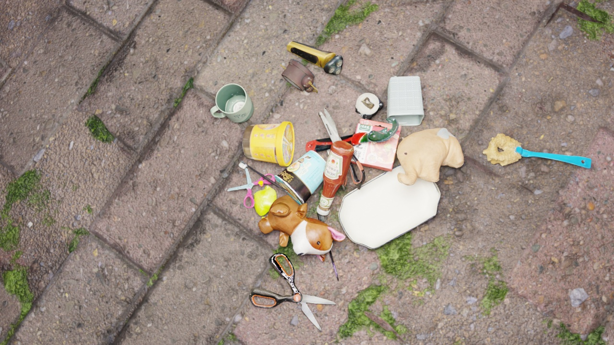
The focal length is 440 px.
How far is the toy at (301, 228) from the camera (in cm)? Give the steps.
Opposite edges: (270, 206), (329, 252)
Real size parallel to the image plane ≈ 18.8 cm
Apparent size = sqrt((329 - 270)^2 + (252 - 206)^2) = 75 px
Distance = focal length * real size / apparent size = 440 * 18.8 / 75 = 110.3 cm
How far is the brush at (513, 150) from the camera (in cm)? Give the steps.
Opposite edges: (490, 140), (590, 168)
Real size parallel to the image plane ≈ 26.4 cm
Apparent size = sqrt((590 - 490)^2 + (168 - 140)^2) = 104 px
Distance = focal length * real size / apparent size = 440 * 26.4 / 104 = 111.7 cm
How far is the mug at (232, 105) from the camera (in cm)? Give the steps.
Opposite edges: (210, 109), (253, 109)
Real size parallel to the image plane ≈ 11.9 cm
Apparent size = 253 - 210 = 43 px
Distance = focal length * real size / apparent size = 440 * 11.9 / 43 = 121.8 cm
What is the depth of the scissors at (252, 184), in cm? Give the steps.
Opposite edges: (271, 174), (245, 207)
Real size parallel to the image plane ≈ 11.3 cm
Apparent size = sqrt((271 - 245)^2 + (207 - 174)^2) = 42 px
Distance = focal length * real size / apparent size = 440 * 11.3 / 42 = 118.4 cm
